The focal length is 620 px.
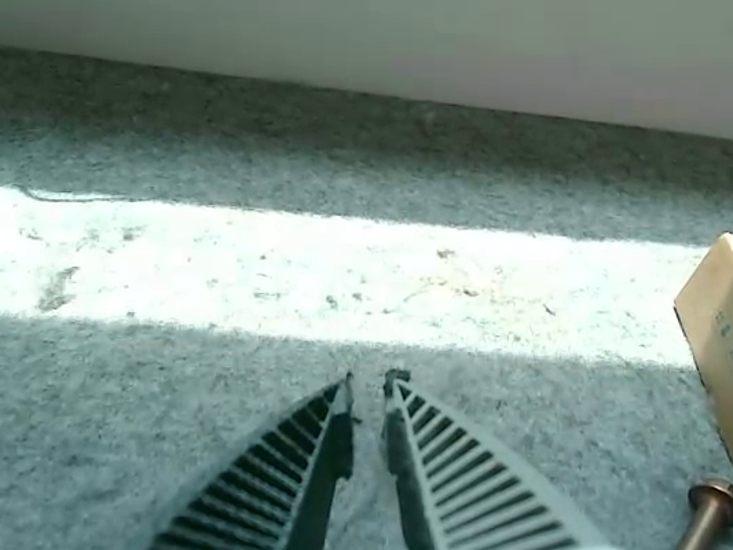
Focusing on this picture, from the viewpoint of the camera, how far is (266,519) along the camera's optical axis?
0.091 meters

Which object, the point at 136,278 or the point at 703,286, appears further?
the point at 703,286

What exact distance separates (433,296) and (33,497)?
0.187 m

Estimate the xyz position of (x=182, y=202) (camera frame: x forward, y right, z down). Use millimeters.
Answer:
(329, -96, -37)

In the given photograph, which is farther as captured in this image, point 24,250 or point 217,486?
point 24,250

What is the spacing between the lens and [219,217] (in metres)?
0.324

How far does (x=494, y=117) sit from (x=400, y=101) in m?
0.071

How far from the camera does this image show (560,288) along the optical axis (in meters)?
0.330

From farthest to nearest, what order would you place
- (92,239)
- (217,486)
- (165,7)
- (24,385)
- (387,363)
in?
(165,7) > (92,239) > (387,363) > (24,385) > (217,486)

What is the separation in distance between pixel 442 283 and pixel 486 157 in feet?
0.455

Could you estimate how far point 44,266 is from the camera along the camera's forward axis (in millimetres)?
280

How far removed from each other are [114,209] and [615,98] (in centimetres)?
37.1

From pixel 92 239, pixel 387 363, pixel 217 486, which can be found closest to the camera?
pixel 217 486

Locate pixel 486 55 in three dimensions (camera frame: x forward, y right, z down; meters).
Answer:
(0.446, 0.085, -0.156)

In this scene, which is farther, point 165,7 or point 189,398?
point 165,7

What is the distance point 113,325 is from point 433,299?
0.478ft

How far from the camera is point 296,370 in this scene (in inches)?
10.24

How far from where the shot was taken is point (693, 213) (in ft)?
1.353

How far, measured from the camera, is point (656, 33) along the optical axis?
1.462 ft

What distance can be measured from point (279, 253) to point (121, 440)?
0.396 ft

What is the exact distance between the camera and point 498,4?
423 mm

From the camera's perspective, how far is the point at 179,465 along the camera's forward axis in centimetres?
22.1

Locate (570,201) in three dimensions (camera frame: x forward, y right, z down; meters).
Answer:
(0.396, 0.131, -0.047)
